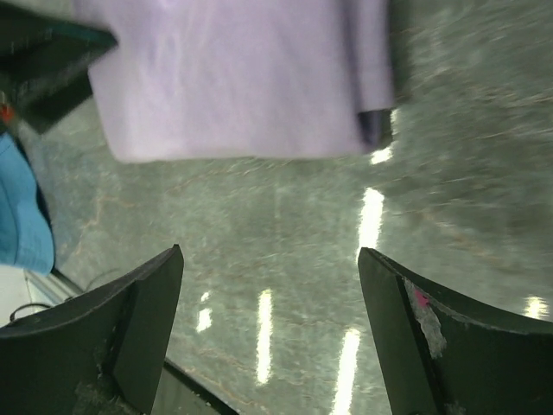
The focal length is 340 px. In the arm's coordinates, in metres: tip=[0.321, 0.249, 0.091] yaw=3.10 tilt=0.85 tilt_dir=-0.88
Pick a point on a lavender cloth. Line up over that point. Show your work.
Lavender cloth: at (206, 78)
Spot straight below the gripper: (347, 214)
Error right in the image ~ -0.076 m
Error up in the image ~ 0.080 m
Image right, in the arm's axes = (cos(yaw), sin(yaw)) = (cos(3.10), sin(3.10)) = (-0.999, 0.042)
Image up, in the arm's axes = (-sin(yaw), cos(yaw)) = (-0.042, -0.999)
Move = error right * image right + error up * image up = -0.076 * (-0.999, 0.042) + 0.080 * (-0.042, -0.999) = (0.073, -0.083) m
Goal = tip + move = (0.321, 0.249) + (0.073, -0.083) = (0.394, 0.166) m
Distance to move = sqrt(0.073**2 + (-0.083)**2) = 0.111 m
Already lined up (within 0.02 m)? 0.111 >= 0.02, so no
